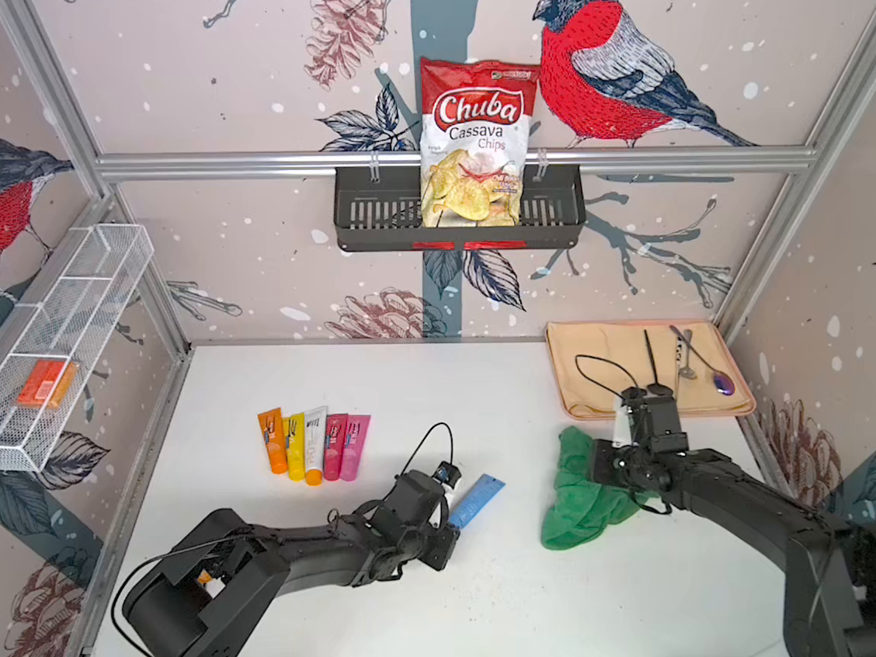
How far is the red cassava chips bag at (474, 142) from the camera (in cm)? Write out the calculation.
True size ~ 17.1 cm
Edges: (418, 142), (529, 142)
Size in pixels = 529 - 418 = 111 px
Focal length ~ 560 px
Depth = focal length * true size / size in pixels = 560 * 17.1 / 111 = 86.3 cm
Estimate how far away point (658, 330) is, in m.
1.246
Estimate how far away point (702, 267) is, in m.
1.176
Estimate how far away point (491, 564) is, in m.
0.920
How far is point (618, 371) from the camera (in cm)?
73.6
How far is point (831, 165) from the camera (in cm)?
93.4
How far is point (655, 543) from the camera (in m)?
0.920
